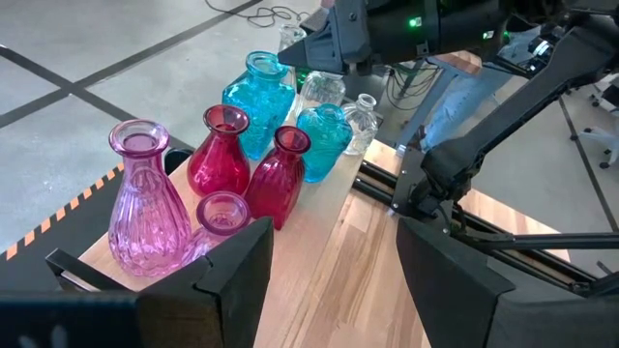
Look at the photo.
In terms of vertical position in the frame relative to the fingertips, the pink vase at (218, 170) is further up.
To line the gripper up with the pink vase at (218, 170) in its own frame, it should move 11 centimeters to the left and 5 centimeters down.
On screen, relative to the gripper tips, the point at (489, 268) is lower.
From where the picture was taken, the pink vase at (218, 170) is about 32 centimeters away.
